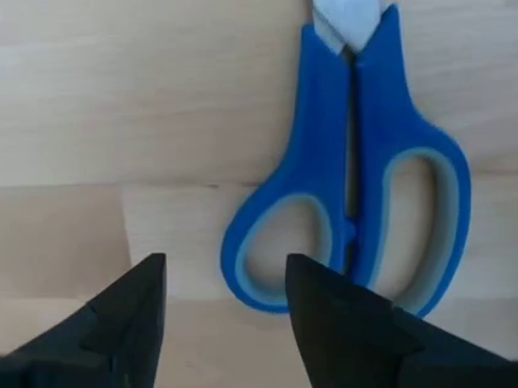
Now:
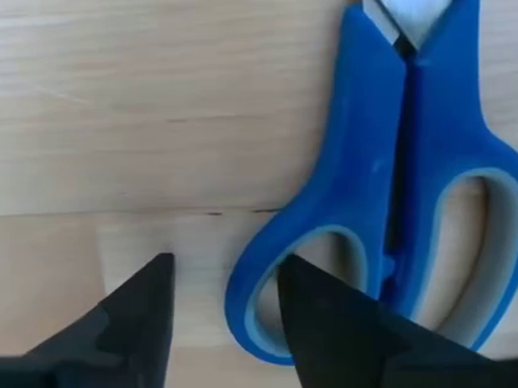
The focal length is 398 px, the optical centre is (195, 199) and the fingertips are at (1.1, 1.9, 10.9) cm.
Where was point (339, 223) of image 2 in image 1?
[308, 195]
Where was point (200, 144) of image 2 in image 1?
[199, 131]
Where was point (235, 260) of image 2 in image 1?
[227, 226]
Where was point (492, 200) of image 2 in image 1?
[437, 175]
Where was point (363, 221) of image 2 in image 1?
[326, 192]
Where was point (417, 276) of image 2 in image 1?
[373, 243]
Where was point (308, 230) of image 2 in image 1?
[284, 201]
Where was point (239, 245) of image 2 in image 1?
[230, 213]
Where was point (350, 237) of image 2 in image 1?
[318, 207]
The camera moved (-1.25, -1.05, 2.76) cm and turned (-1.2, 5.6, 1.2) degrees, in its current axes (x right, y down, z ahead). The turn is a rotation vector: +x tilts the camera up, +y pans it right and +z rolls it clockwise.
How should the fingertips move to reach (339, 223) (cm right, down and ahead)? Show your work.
Match in image 1: (308, 195)
Lens distortion: small
With the camera's turn undone = (308, 195) rotated by (1.2, -5.6, -1.2) degrees = (267, 185)
Shift in x = 267 - 339 = -72 px
Pixels from centre = 267 - 195 = 72 px
Depth = (focal length · move right - pixels from centre · move ahead) / shift = (398 · (-1.25) - 72 · 2.76) / (-72) = (-497.5 - 198.72) / (-72) = -696.22 / (-72) = 9.7 cm
Right of the camera = (x - centre x) · depth / focal length = (339 - 195) · 9.7 / 398 = 3.5 cm
Down from the camera = (y - centre y) · depth / focal length = (223 - 199) · 9.7 / 398 = 0.6 cm
From the fingertips = (right, down, depth) - fingertips = (3.5, 0.6, 9.7) - (1.1, 1.9, 10.9) = (2.4, -1.3, -1.2) cm
Between the fingers? maybe
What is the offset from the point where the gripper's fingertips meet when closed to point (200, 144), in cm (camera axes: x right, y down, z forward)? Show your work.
Match in image 1: (199, 131)
Lens distortion: small
With the camera's turn undone = (199, 131) rotated by (1.2, -5.6, -1.2) degrees = (158, 122)
Shift in x = 158 - 200 = -42 px
Pixels from centre = 158 - 195 = -37 px
Depth = (focal length · move right - pixels from centre · move ahead) / shift = (398 · (-1.25) - (-37) · 2.76) / (-42) = (-497.5 - (-102.12)) / (-42) = -395.38 / (-42) = 9.4 cm
Right of the camera = (x - centre x) · depth / focal length = (200 - 195) · 9.4 / 398 = 0.1 cm
Down from the camera = (y - centre y) · depth / focal length = (144 - 199) · 9.4 / 398 = -1.3 cm
From the fingertips = (right, down, depth) - fingertips = (0.1, -1.3, 9.4) - (1.1, 1.9, 10.9) = (-1.0, -3.2, -1.5) cm
Between the fingers? no
